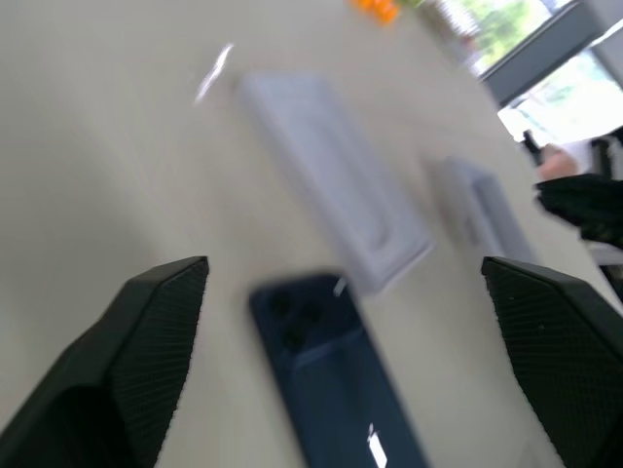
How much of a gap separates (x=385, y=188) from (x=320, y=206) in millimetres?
88

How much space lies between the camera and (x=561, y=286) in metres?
0.07

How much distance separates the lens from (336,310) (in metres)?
0.23

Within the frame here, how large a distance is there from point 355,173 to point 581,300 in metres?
0.26

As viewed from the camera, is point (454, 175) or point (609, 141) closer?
point (609, 141)

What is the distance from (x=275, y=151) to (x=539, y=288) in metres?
0.21

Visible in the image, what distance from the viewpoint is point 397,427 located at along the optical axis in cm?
22.0

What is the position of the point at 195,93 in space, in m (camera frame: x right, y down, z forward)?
(-0.074, -0.093, 0.244)

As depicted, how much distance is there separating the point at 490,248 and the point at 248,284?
294mm

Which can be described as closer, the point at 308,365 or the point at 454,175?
the point at 308,365

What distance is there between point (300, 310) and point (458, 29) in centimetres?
68.0

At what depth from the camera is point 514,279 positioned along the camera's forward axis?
0.09 meters

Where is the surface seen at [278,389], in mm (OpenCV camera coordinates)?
(-16, 74, 189)

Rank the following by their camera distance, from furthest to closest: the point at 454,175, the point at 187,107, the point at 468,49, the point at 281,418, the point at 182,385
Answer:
1. the point at 468,49
2. the point at 454,175
3. the point at 187,107
4. the point at 281,418
5. the point at 182,385

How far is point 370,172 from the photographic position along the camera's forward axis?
331 millimetres

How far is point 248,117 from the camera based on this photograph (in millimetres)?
265

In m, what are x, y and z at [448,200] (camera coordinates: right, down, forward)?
(0.144, -0.040, 0.403)

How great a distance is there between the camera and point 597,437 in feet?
0.20

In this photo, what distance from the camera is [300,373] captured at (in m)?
0.19

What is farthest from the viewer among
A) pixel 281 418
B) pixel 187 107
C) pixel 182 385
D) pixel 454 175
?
pixel 454 175

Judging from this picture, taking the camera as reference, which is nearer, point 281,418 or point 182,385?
point 182,385

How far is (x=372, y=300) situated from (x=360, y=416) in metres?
0.08

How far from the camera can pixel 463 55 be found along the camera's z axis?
67.3cm
